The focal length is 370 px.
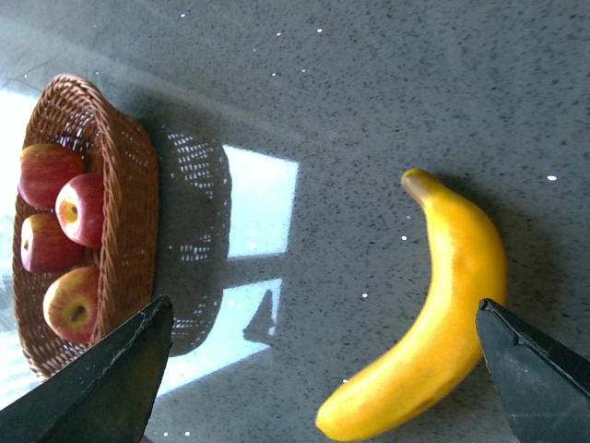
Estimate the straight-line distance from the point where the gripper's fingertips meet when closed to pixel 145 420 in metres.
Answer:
0.051

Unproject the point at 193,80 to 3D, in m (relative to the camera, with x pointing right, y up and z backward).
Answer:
(-0.104, 0.148, -0.374)

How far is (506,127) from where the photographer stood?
0.215 m

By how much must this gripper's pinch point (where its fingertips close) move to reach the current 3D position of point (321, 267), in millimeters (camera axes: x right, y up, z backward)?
(12, -10, -186)

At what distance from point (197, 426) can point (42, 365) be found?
0.206m

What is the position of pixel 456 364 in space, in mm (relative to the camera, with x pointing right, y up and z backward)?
(88, -75, -198)

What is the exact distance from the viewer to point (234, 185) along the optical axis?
339 mm

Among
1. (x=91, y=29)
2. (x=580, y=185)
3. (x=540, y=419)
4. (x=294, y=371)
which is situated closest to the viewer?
(x=540, y=419)

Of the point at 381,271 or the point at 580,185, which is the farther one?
the point at 381,271

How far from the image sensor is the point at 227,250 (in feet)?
1.127

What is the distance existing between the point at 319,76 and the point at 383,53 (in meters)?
0.053

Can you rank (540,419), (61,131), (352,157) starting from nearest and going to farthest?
(540,419)
(352,157)
(61,131)

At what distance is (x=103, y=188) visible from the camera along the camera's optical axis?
0.344 meters

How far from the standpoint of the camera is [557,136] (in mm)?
201

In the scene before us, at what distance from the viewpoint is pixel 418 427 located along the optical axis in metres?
0.245

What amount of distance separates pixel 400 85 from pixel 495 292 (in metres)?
0.148

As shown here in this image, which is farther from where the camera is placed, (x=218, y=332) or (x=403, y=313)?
(x=218, y=332)

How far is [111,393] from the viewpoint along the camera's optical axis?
0.231 feet

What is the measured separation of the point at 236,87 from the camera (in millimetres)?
340

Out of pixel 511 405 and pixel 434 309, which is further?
pixel 434 309

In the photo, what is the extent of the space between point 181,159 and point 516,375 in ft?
1.175

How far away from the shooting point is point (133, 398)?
0.258 feet

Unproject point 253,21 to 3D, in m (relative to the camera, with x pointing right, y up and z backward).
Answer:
(-0.037, 0.184, -0.329)

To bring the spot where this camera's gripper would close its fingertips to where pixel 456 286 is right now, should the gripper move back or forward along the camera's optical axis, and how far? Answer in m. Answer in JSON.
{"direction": "forward", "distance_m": 0.098}

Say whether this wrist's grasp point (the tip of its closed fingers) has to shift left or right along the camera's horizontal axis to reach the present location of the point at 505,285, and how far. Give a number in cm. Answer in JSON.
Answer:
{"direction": "right", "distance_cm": 10.4}

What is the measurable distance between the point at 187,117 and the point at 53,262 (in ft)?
0.764

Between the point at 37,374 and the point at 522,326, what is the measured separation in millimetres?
506
